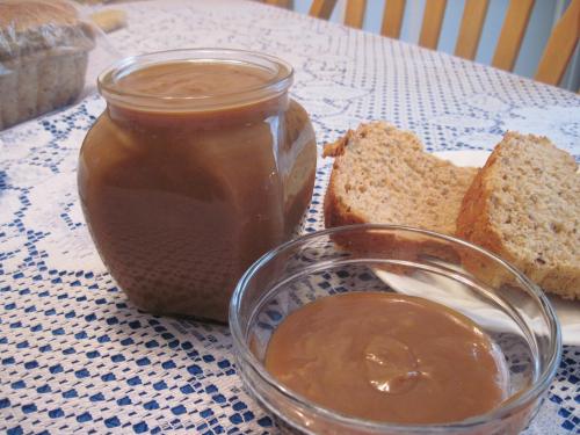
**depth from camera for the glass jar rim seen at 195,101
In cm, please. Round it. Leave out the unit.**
35

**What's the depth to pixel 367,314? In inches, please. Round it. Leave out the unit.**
14

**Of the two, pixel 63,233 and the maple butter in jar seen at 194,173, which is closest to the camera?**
maple butter in jar seen at 194,173

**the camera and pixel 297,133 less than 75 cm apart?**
yes

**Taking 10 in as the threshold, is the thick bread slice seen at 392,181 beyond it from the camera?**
yes

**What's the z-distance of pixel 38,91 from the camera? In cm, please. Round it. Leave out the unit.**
62

